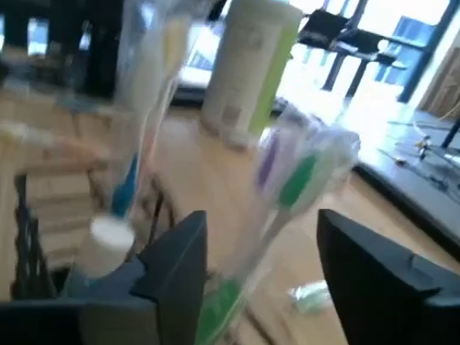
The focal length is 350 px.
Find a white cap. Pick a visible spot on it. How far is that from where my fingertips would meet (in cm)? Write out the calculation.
Where the fingertips would meet: pixel (268, 221), depth ≈ 10.9 cm
White cap: pixel (108, 244), depth ≈ 16.6 cm
Ahead = object depth - fingertip depth = 16.6 - 10.9 = 5.7 cm
Right of the fingertips ≈ -7.0 cm
Down from the fingertips ≈ 2.1 cm
Distance = √(ahead² + right² + down²) = √(5.7² + (-7.0)² + 2.1²) = 9.3 cm
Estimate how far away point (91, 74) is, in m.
0.53
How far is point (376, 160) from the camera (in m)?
2.99
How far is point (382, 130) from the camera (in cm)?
377.8
